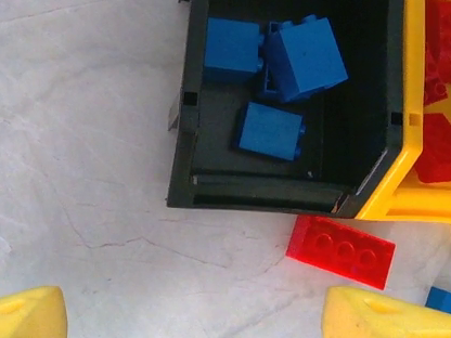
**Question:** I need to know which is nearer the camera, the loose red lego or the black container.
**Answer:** the black container

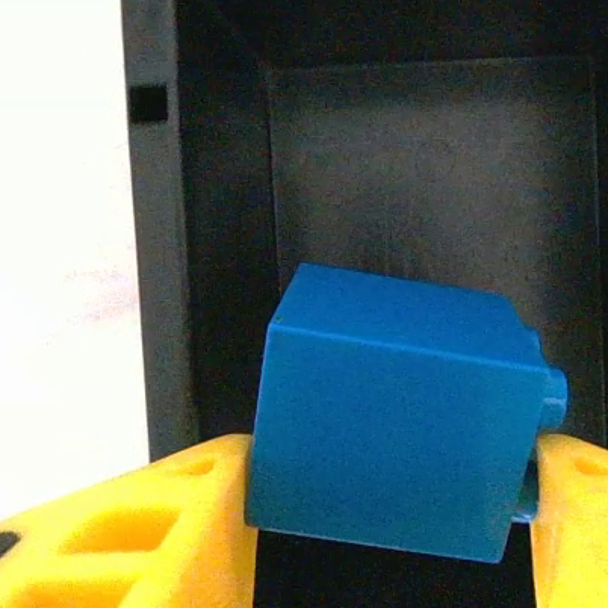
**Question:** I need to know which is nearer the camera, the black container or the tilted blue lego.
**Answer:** the tilted blue lego

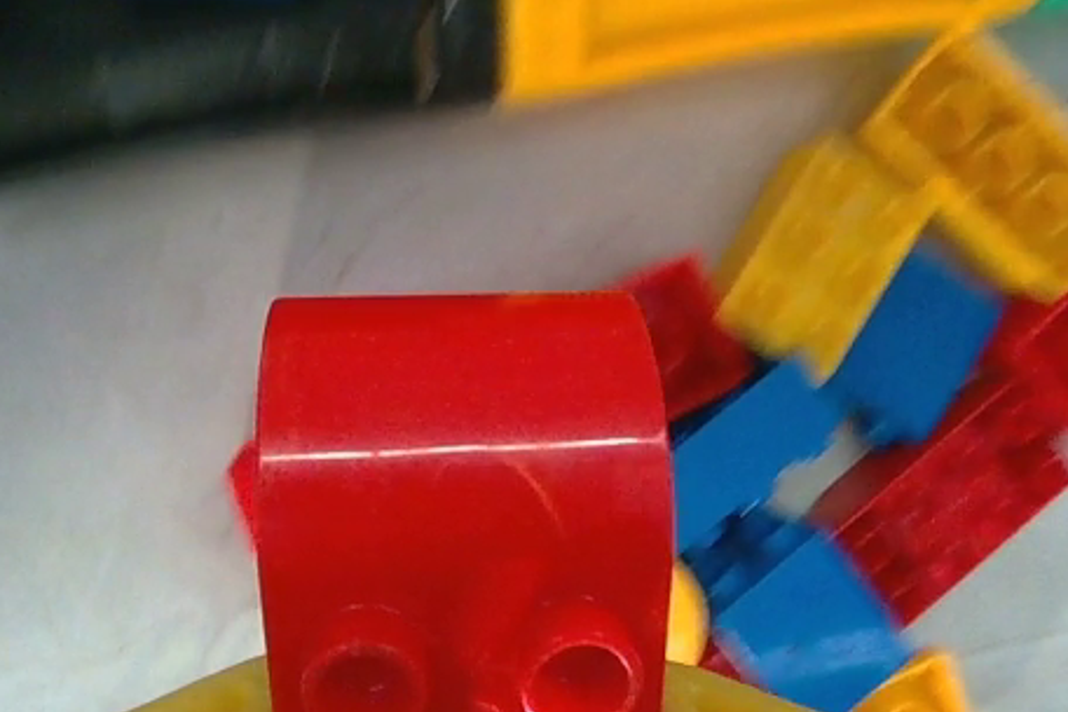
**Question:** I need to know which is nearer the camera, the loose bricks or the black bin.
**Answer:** the black bin

